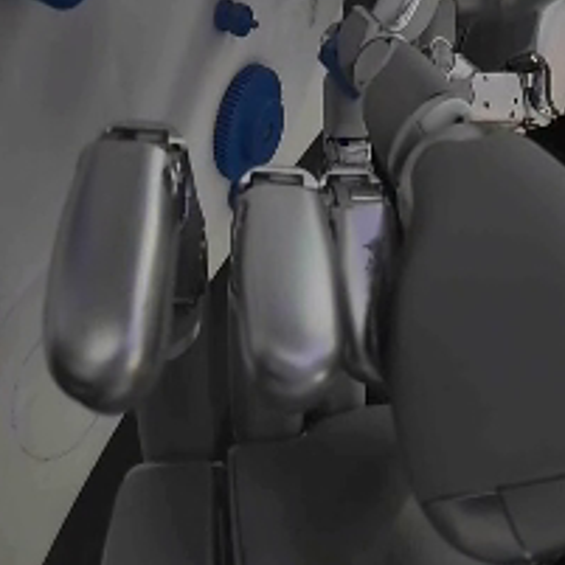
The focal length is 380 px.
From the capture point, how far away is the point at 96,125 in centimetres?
13.7

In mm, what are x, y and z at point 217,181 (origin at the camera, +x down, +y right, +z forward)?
(-47, -40, 231)

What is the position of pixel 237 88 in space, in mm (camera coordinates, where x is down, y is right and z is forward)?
(-83, -28, 202)

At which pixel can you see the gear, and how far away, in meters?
(248, 122), 0.213 meters

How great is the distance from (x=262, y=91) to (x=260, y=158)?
33mm

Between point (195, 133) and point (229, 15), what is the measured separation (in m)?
0.052

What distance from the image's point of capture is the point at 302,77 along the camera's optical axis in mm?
276

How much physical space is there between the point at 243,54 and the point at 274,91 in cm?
2.9

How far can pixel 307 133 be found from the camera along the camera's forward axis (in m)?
0.322

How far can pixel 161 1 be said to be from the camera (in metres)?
0.140

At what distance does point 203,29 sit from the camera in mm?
169

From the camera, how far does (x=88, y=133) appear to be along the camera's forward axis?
0.441 feet

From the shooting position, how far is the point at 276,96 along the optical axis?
0.739 ft

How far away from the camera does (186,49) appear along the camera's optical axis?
165 millimetres
